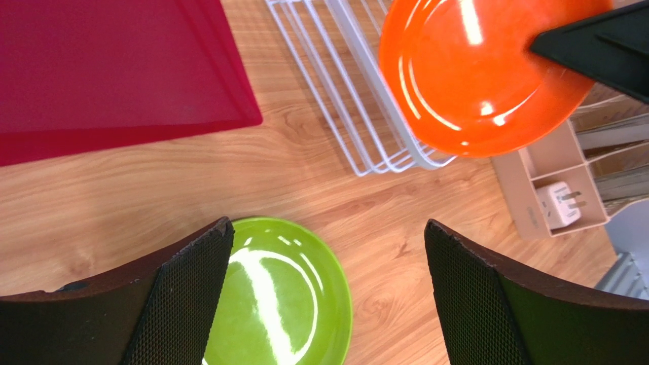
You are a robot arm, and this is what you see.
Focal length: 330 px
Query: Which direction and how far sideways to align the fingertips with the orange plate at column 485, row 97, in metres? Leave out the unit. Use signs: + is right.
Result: 0.114
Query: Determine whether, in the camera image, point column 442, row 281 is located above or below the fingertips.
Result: Below.
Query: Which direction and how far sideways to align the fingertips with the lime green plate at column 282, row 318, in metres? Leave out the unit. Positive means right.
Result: -0.037
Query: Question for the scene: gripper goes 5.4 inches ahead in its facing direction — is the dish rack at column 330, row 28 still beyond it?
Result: Yes.
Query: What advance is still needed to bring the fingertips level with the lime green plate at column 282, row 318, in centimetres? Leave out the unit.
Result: 0.7
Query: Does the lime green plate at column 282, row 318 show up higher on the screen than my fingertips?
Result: No.
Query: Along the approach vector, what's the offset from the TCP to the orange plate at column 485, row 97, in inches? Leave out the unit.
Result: 4.8
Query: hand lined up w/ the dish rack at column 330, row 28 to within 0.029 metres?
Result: No.
